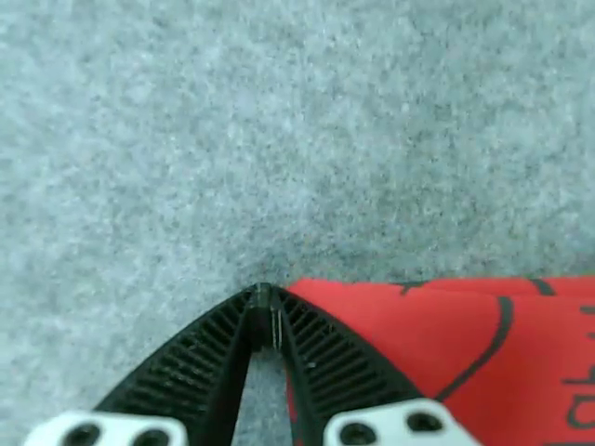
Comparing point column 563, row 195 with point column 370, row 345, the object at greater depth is point column 563, row 195.
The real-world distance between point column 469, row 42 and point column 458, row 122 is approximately 2.4 centimeters.
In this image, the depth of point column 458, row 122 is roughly 12.8 centimeters.
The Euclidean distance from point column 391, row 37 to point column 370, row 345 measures 8.8 centimeters.
